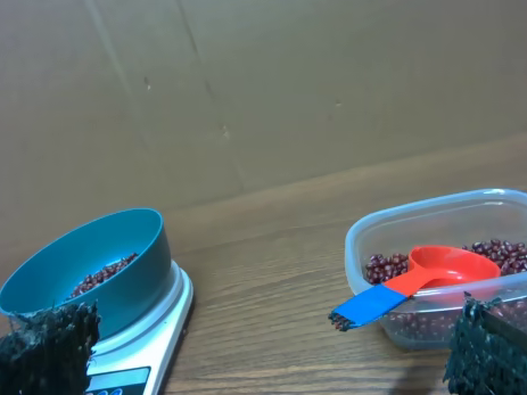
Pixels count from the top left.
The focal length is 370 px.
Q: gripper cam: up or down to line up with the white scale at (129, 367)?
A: down
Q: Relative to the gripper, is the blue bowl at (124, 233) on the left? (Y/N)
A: Y
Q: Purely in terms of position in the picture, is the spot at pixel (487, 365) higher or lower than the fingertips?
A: lower
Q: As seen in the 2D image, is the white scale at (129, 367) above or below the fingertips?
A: below
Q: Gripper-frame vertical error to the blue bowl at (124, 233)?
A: 16.8 cm down
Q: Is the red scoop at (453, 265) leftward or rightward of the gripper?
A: right
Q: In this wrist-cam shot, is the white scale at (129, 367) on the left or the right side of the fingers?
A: left
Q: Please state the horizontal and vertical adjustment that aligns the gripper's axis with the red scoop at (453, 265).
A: 14.2 cm right, 11.1 cm down
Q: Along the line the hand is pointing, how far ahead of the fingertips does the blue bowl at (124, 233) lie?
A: 31.5 cm
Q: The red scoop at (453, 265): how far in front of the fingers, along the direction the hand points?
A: 17.5 cm
